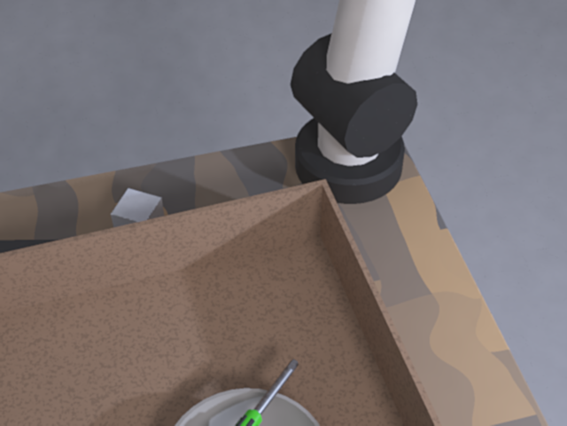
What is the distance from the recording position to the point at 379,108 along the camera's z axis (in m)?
0.850

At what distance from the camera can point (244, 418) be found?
2.339 feet

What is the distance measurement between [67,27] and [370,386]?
1.807 metres

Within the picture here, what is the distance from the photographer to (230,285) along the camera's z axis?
33.77 inches

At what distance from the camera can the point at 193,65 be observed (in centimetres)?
226.2

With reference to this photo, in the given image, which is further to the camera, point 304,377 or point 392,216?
point 392,216

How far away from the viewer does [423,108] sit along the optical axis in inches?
84.68

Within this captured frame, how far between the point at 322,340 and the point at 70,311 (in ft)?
0.749

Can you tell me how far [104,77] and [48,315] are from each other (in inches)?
58.02

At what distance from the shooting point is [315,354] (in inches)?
31.75

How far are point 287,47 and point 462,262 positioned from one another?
59.36 inches

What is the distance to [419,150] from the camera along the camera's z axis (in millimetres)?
2058

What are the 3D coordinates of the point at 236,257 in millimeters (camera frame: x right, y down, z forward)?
(-45, 42, 880)

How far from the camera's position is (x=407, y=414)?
0.742 meters

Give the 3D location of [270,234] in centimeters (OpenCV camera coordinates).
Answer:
(-1.2, 2.0, 87.3)

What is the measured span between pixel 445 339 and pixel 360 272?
0.345 feet

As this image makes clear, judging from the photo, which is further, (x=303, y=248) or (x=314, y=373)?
(x=303, y=248)

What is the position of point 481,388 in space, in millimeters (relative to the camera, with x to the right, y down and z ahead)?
(167, 148, 786)

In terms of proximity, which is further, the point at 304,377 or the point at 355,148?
the point at 355,148

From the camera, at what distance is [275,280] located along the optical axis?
862 millimetres

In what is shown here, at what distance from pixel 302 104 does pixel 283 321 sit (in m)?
0.216
